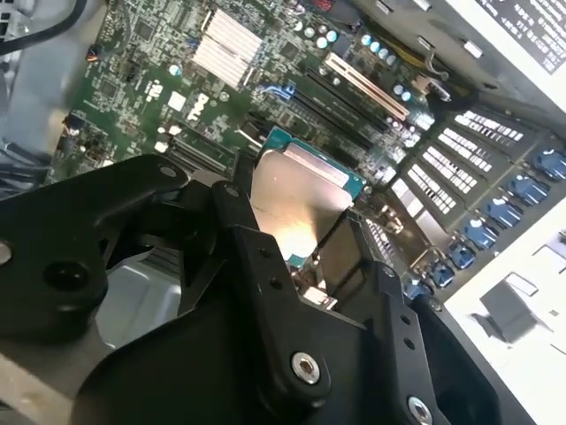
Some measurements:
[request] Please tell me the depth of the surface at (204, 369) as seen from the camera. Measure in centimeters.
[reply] Approximately 6.2 centimeters.
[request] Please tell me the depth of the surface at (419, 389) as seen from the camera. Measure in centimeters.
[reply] Approximately 7.0 centimeters.
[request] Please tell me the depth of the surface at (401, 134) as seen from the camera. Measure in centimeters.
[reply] Approximately 32.5 centimeters.
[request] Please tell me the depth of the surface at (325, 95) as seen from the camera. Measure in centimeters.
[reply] Approximately 30.5 centimeters.
